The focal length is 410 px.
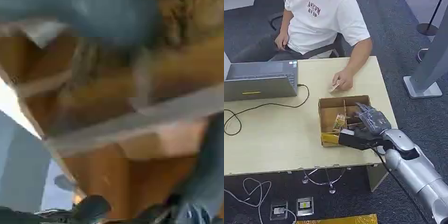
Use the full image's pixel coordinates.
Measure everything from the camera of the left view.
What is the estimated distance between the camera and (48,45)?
0.173 m

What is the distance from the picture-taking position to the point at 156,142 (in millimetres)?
223

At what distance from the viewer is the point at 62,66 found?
6.19 inches

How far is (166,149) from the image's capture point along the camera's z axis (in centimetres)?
22.6

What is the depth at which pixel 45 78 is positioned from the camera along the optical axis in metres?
0.158

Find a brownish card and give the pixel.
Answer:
(187, 6)

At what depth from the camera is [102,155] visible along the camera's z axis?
0.210m

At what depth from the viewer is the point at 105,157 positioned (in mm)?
212
